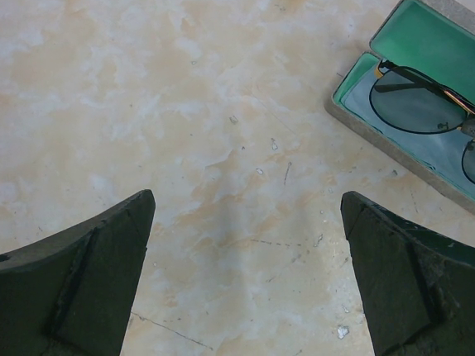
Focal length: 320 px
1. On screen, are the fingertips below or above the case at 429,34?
Below.
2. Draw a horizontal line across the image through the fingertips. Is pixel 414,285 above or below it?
Below.
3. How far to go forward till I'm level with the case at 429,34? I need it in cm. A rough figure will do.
14cm.
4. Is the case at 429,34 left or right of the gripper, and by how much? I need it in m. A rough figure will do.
Right 0.13m.
